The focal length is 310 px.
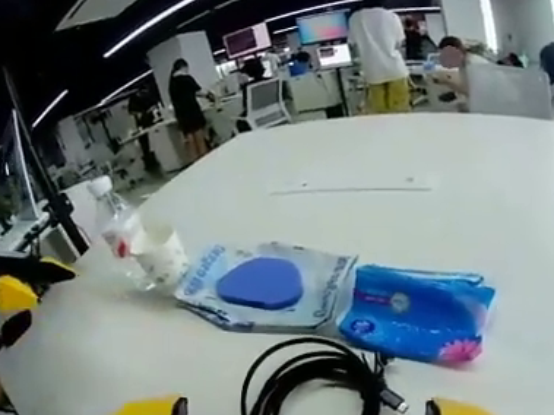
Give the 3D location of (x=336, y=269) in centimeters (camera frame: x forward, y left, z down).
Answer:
(32.7, -6.5, 6.7)

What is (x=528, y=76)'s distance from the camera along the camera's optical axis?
1.039 meters

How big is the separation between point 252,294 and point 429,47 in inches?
225.38

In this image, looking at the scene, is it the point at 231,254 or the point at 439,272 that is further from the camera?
the point at 231,254

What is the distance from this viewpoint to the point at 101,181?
1.234ft

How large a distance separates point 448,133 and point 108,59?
6.226 m

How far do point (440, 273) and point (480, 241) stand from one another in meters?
0.099

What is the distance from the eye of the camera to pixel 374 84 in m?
2.476

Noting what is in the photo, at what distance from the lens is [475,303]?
8.51 inches

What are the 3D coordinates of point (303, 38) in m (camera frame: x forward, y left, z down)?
(3.001, -0.240, -1.860)

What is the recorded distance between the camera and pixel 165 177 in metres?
4.327

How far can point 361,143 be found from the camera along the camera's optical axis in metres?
0.759

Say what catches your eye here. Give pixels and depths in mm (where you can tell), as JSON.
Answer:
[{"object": "cup", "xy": [164, 256], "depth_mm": 363}, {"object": "packet", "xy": [259, 285], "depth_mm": 348}, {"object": "bottle", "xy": [120, 241], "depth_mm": 388}, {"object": "cable", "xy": [310, 409]}, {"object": "blue pack", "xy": [417, 310], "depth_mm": 246}]

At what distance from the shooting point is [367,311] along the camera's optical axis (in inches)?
10.49

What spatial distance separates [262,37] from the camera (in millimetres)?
3244

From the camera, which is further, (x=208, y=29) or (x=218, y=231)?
(x=208, y=29)

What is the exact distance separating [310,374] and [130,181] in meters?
5.184

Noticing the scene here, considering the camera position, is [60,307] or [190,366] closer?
[190,366]
